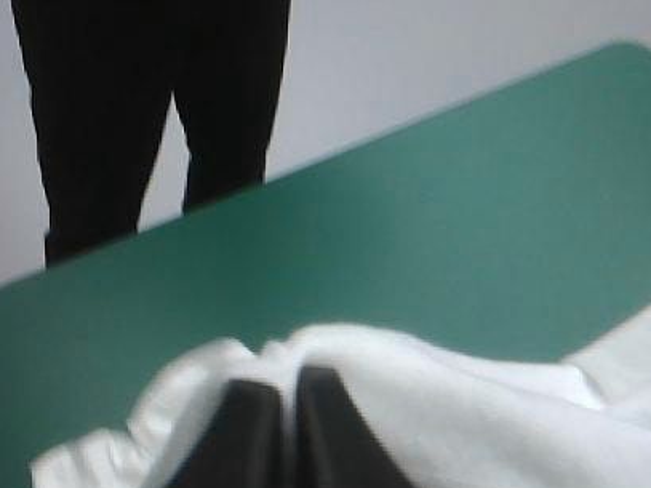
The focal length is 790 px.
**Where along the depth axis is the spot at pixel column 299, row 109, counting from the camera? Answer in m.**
2.038 m

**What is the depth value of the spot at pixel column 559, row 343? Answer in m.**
0.641 m

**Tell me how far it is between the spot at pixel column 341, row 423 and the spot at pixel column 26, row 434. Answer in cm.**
55.8 cm

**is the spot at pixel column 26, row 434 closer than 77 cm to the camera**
yes

